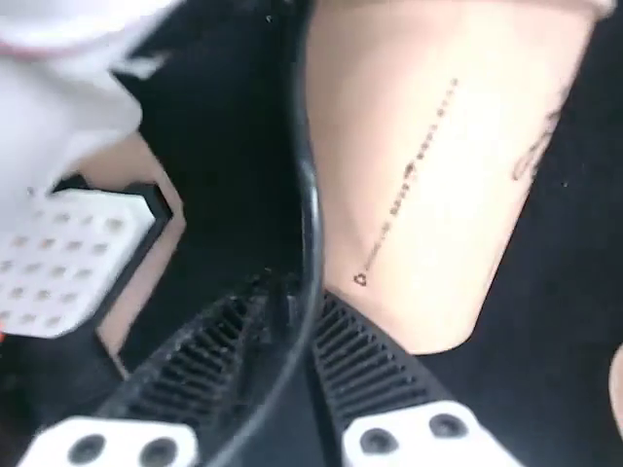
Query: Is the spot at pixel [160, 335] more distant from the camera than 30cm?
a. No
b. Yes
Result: a
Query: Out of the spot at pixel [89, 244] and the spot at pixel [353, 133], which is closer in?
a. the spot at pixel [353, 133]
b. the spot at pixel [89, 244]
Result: a
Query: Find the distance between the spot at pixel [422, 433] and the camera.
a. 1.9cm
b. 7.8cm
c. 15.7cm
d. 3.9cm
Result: b
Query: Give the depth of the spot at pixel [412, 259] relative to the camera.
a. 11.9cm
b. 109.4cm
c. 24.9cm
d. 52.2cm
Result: a
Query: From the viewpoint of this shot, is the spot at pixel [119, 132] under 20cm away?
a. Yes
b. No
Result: a
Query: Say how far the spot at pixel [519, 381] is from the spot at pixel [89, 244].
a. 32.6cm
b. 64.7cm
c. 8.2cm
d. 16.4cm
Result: d
